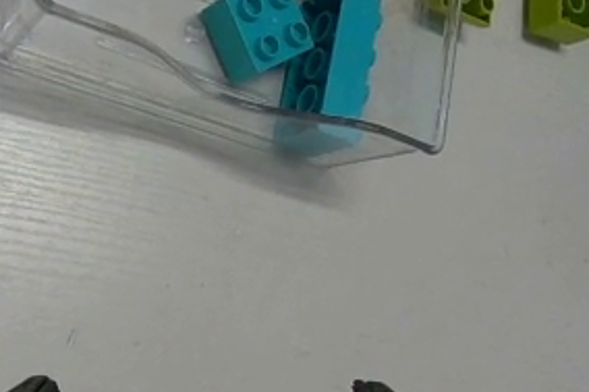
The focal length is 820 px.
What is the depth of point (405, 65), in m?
0.33
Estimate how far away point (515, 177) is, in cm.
42.1
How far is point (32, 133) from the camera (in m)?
0.29
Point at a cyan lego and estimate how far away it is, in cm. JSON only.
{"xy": [256, 28], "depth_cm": 31.4}
